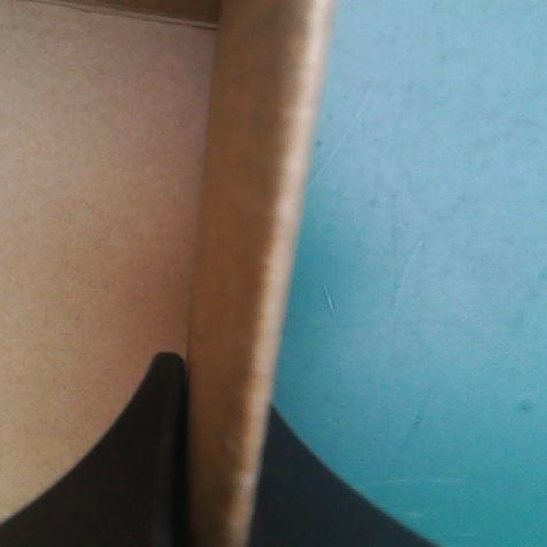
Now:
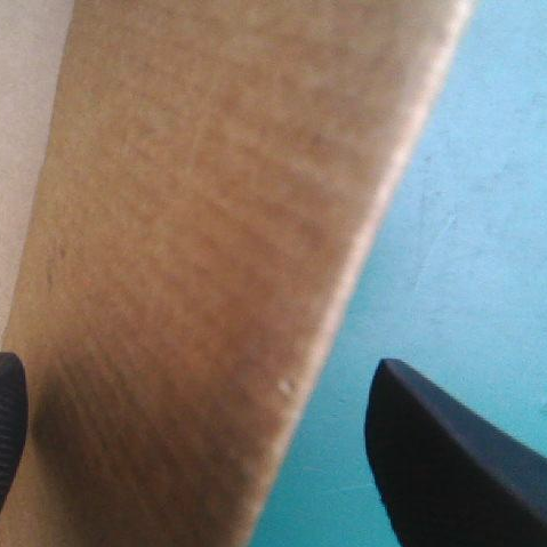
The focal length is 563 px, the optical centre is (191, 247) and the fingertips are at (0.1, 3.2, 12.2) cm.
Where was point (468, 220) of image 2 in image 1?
[434, 245]
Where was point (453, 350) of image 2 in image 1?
[435, 357]
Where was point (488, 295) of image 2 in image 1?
[459, 307]
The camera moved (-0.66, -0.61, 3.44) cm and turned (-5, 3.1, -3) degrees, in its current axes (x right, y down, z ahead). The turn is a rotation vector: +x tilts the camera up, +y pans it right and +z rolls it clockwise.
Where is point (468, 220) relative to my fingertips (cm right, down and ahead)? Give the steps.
Same point in image 1: (434, 245)
Lens distortion: small
Corrected for the turn = (434, 245) rotated by (5, -3.1, 3) degrees = (400, 208)
Disparity in x = 400 − 468 = -68 px
Pixels from centre = 400 − 191 = 209 px
Depth = (focal length × move right − pixels from centre × move ahead) ÷ disparity = (563 × (-0.66) − 209 × 3.44) ÷ (-68) = (-371.58 − 718.96) ÷ (-68) = -1090.54 ÷ (-68) = 16.0 cm
Right of the camera = (x − centre x) × depth ÷ focal length = (468 − 191) × 16.0 ÷ 563 = 7.9 cm
Down from the camera = (y − centre y) × depth ÷ focal length = (220 − 247) × 16.0 ÷ 563 = -0.8 cm
From the fingertips = (right, down, depth) − fingertips = (7.9, -0.8, 16.0) − (0.1, 3.2, 12.2) = (7.8, -4.0, 3.8) cm
Between the fingers? no
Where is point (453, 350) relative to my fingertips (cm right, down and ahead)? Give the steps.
Same point in image 1: (435, 357)
Lens distortion: small
Corrected for the turn = (435, 357) rotated by (5, -3.1, 3) degrees = (392, 316)
Disparity in x = 392 − 453 = -61 px
Pixels from centre = 392 − 191 = 201 px
Depth = (focal length × move right − pixels from centre × move ahead) ÷ disparity = (563 × (-0.66) − 201 × 3.44) ÷ (-61) = (-371.58 − 691.44) ÷ (-61) = -1063.02 ÷ (-61) = 17.4 cm
Right of the camera = (x − centre x) × depth ÷ focal length = (453 − 191) × 17.4 ÷ 563 = 8.1 cm
Down from the camera = (y − centre y) × depth ÷ focal length = (350 − 247) × 17.4 ÷ 563 = 3.2 cm
From the fingertips = (right, down, depth) − fingertips = (8.1, 3.2, 17.4) − (0.1, 3.2, 12.2) = (8.0, 0.0, 5.2) cm
Between the fingers? no
